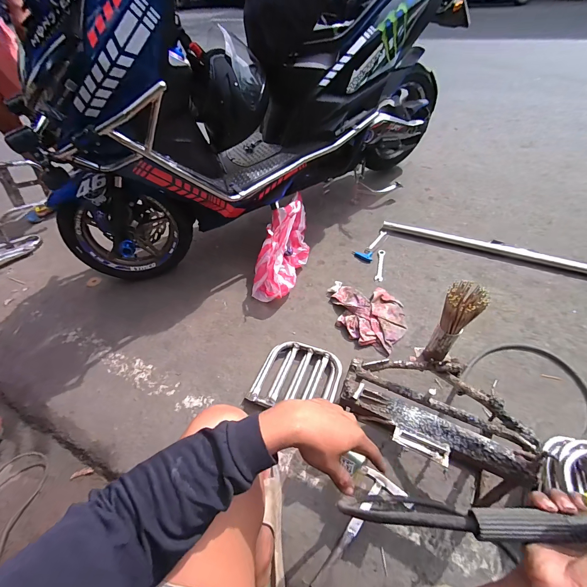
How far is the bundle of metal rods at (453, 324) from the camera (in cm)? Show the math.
Opposite edges: (479, 285), (419, 359)
Physical size parallel to the image plane: about 21.4 cm
Apparent size = sqrt((479 - 419)^2 + (359 - 285)^2) = 95 px
Focal length: about 300 px
Distance = focal length * physical size / apparent size = 300 * 21.4 / 95 = 67.6 cm
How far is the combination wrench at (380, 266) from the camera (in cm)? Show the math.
Opposite edges: (382, 249), (378, 282)
Physical size parallel to the image plane: about 14.2 cm
Apparent size = sqrt((382 - 378)^2 + (282 - 249)^2) = 33 px
Distance = focal length * physical size / apparent size = 300 * 14.2 / 33 = 129.1 cm
